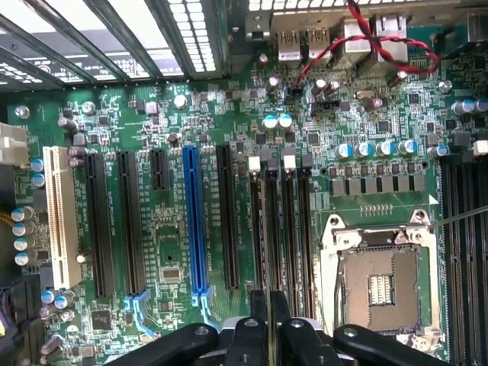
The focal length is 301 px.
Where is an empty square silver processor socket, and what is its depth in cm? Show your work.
Location: (379, 288)
Opposite edges: (317, 281), (438, 275)
Size in the image = √((438 - 317)² + (281 - 275)²) = 121 px
Actual size ≈ 8.0 cm
Depth = focal length · actual size / size in the image = 301 · 8.0 / 121 = 19.9 cm
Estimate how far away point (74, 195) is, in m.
0.190
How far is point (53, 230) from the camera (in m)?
0.177
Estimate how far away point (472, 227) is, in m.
0.193
